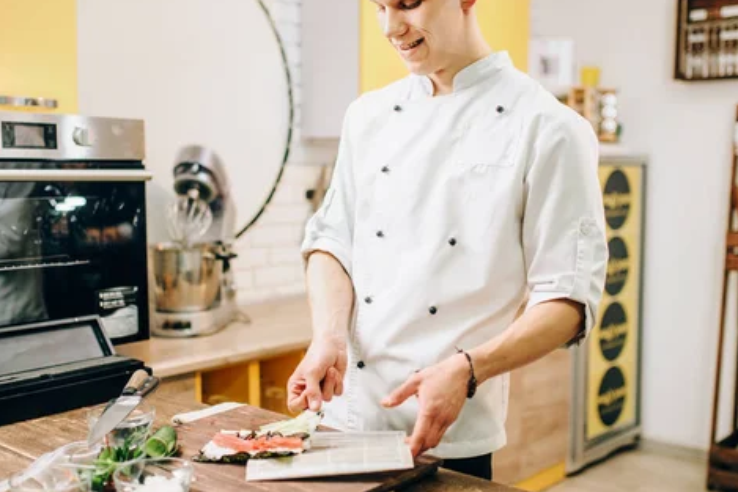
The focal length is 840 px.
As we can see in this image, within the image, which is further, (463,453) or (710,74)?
(710,74)

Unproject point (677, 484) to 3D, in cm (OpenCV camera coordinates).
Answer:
(147, 114, 406)

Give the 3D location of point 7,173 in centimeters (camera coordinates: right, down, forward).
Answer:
(-90, -18, 208)

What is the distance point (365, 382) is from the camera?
5.77 feet

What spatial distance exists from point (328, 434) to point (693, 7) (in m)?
3.52

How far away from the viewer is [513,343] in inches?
57.6

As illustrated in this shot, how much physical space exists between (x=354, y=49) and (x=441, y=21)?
1.78 metres

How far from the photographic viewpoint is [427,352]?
1.66 meters

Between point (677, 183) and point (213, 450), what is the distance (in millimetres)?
3562

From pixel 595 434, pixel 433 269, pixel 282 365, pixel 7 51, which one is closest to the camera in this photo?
pixel 433 269

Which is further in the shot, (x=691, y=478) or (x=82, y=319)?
(x=691, y=478)

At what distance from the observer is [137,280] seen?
8.16ft

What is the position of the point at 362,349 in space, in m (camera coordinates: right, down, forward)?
(-0.01, 0.22, 1.77)

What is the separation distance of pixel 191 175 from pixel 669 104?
270 cm

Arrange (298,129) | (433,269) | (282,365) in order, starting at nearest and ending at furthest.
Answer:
(433,269), (282,365), (298,129)

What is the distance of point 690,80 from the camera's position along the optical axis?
4259 millimetres

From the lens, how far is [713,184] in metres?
4.28

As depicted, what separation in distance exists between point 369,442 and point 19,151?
4.13 feet

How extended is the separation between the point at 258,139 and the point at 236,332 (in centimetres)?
92

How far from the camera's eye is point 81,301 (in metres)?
2.34

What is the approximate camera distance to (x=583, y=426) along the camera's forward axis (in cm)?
407

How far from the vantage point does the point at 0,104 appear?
2128mm

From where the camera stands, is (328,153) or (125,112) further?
(328,153)
